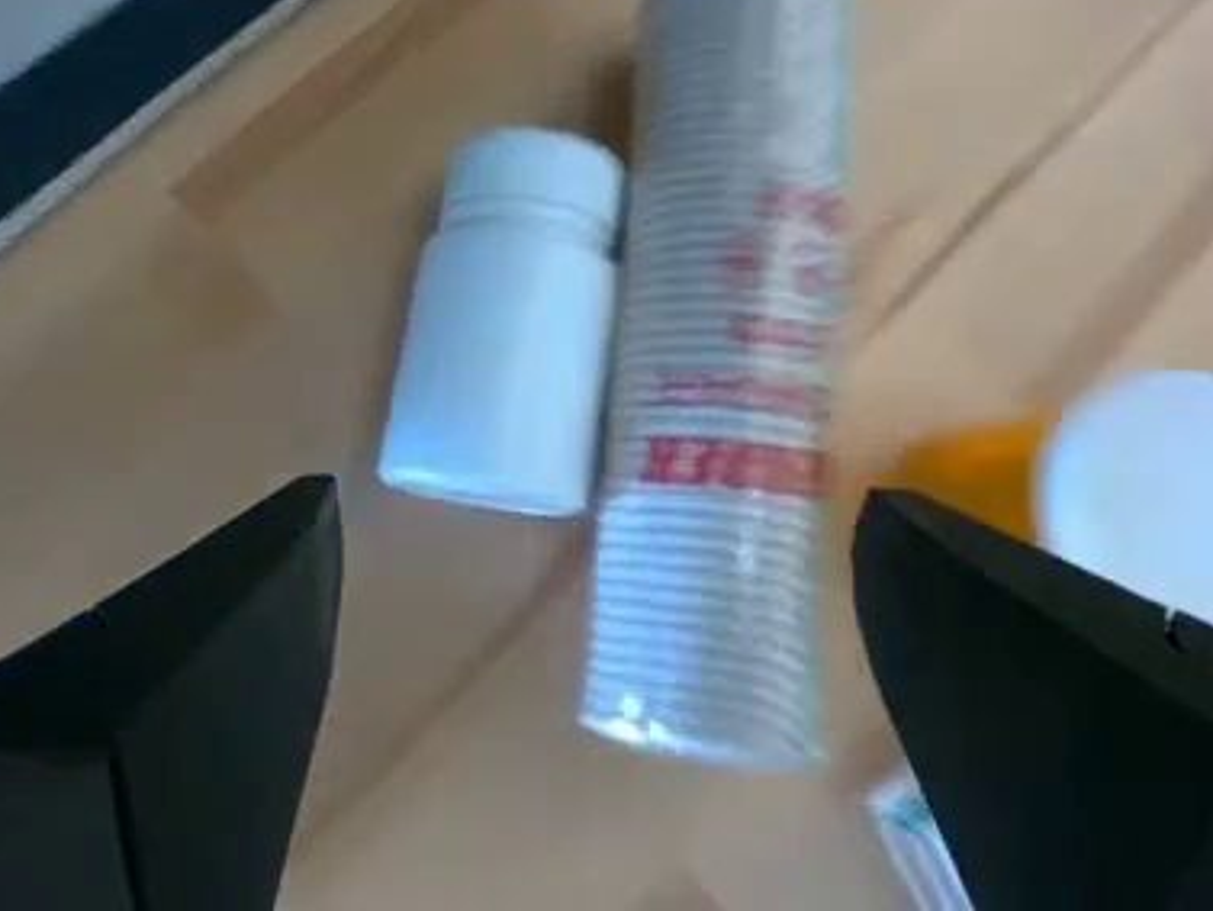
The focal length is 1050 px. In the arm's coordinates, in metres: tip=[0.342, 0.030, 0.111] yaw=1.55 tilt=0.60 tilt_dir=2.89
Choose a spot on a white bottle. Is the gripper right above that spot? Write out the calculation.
White bottle: pixel (513, 300)
Where the gripper would land: (471, 557)
Gap right in the image ≈ 0.003 m
Gap up in the image ≈ 0.046 m
Image right, in the arm's axes = (cos(yaw), sin(yaw)) = (cos(1.55), sin(1.55)) = (0.021, 1.000)
Image up, in the arm's axes = (-sin(yaw), cos(yaw)) = (-1.000, 0.021)
Move = gap right * image right + gap up * image up = 0.003 * (0.021, 1.000) + 0.046 * (-1.000, 0.021) = (-0.046, 0.004) m
New position = tip + move = (0.342, 0.030) + (-0.046, 0.004) = (0.296, 0.034) m
Distance to move = sqrt((-0.046)^2 + 0.004^2) = 0.046 m
Lined up (within 0.02 m)? 0.046 >= 0.02, so no
